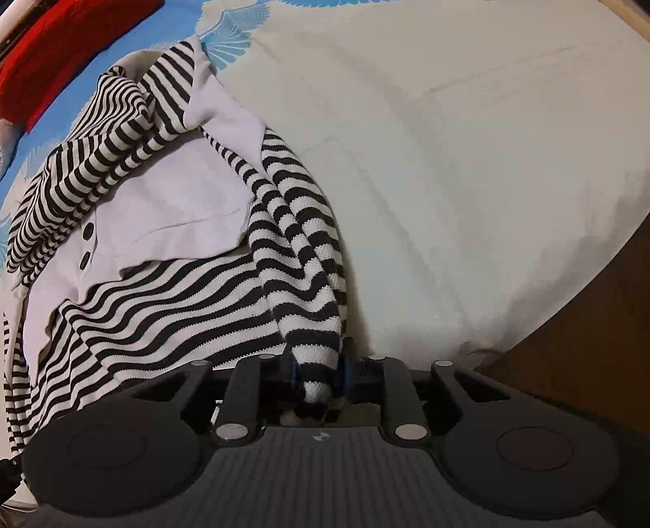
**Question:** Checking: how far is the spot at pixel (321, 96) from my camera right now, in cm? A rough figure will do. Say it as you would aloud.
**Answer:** Twenty-two centimetres.

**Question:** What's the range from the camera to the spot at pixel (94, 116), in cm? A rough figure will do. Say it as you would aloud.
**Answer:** Twenty-seven centimetres.

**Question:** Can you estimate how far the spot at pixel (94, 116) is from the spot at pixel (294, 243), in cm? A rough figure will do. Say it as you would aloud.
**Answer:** Thirty-six centimetres.

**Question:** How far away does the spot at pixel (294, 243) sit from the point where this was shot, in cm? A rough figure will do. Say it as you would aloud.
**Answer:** Fifteen centimetres.

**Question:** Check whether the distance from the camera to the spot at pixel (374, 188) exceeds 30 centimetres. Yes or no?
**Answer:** No.

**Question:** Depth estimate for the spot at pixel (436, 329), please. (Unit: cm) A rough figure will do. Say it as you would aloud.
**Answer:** Fifteen centimetres.

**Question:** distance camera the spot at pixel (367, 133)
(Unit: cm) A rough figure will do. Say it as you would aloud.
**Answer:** Twenty centimetres.

